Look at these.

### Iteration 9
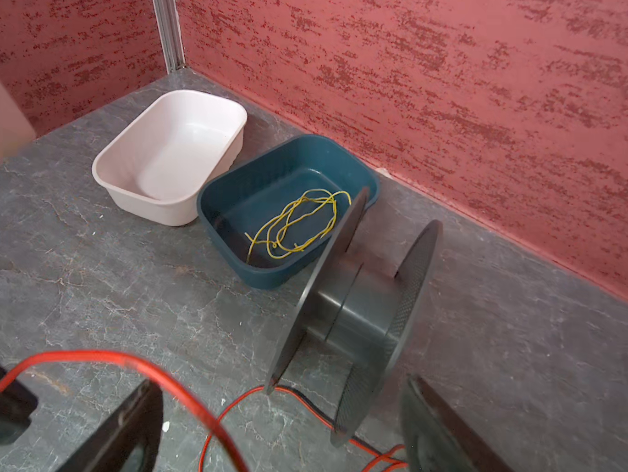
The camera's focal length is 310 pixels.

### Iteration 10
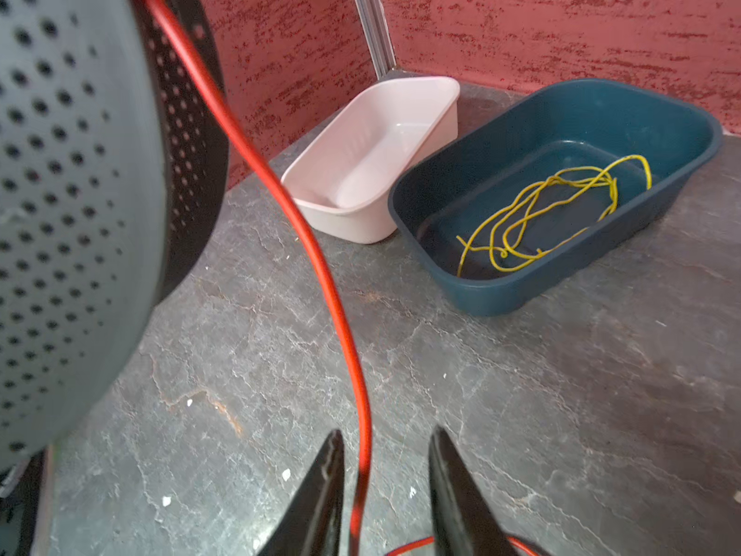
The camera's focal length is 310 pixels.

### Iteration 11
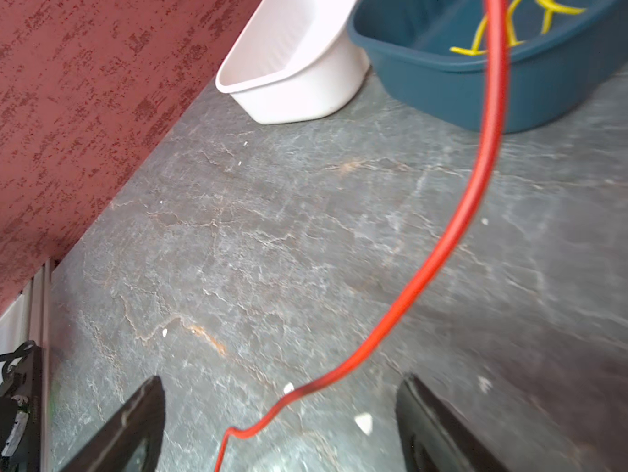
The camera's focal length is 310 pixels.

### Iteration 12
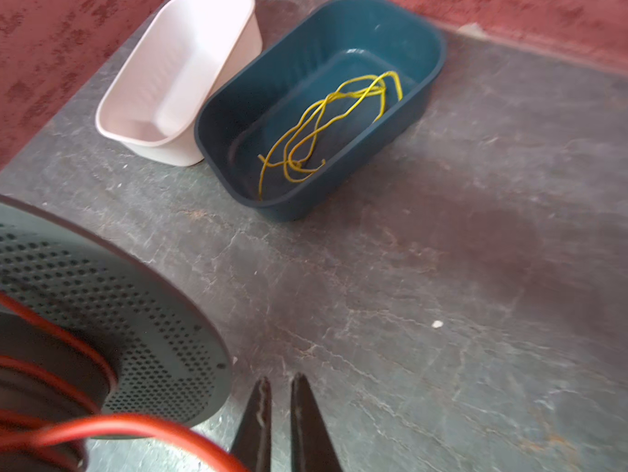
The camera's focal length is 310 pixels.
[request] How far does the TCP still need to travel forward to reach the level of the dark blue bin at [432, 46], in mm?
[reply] 266 mm
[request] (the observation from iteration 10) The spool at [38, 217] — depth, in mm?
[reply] 64 mm
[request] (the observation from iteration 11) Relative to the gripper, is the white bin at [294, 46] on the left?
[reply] No
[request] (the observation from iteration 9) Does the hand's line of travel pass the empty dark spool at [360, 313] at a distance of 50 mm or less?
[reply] No
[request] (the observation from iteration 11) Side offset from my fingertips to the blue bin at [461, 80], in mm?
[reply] Right: 101 mm
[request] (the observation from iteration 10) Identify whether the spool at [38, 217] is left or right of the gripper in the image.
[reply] Left
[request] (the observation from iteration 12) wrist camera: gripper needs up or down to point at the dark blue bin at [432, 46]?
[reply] Up
